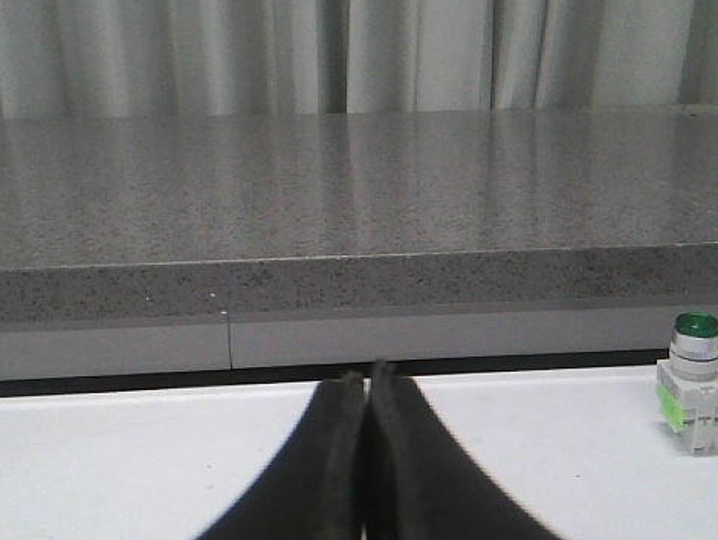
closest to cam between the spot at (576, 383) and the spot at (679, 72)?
spot at (576, 383)
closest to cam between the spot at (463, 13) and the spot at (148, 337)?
spot at (148, 337)
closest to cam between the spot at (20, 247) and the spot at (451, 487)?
spot at (451, 487)
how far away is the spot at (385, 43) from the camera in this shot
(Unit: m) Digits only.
1.08
